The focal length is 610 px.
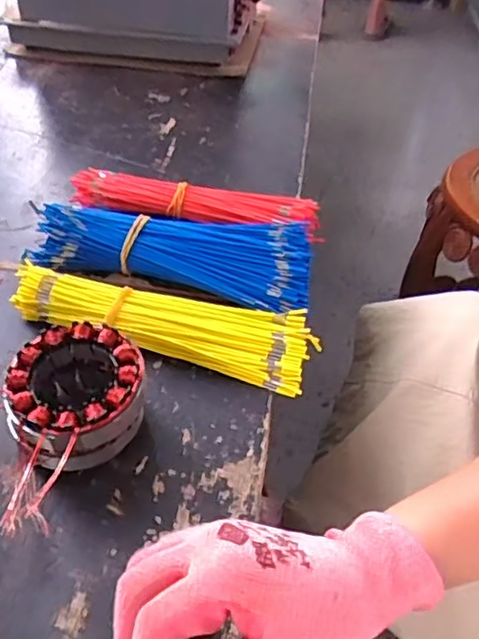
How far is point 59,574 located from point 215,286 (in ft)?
0.818

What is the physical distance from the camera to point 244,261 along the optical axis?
1.691 feet

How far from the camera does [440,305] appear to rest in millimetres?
569

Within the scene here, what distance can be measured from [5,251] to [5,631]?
33.9 centimetres

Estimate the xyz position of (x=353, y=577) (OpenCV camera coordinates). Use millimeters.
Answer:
(52, 117, 277)

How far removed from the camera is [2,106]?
2.476ft

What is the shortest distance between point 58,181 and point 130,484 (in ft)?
1.216

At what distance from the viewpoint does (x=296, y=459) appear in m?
1.056

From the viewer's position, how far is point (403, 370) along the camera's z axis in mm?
550

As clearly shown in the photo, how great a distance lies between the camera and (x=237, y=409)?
0.444m

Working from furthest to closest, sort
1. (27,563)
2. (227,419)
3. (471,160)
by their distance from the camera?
1. (471,160)
2. (227,419)
3. (27,563)

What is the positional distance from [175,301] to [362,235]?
1043 millimetres

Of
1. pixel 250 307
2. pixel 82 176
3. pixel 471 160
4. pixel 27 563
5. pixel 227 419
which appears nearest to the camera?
pixel 27 563

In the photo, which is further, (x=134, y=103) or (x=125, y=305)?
(x=134, y=103)

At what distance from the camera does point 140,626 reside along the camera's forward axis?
25.2cm

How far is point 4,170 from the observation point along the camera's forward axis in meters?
0.654

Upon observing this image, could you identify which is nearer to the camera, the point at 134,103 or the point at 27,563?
the point at 27,563

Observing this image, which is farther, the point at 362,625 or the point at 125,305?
the point at 125,305

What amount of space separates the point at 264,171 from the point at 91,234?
240 mm

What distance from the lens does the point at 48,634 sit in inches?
13.18

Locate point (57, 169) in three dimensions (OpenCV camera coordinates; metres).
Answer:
(-0.198, -0.163, 0.655)

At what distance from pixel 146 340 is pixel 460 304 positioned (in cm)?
28.5

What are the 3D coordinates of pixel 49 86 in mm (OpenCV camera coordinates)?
(-252, -308, 797)
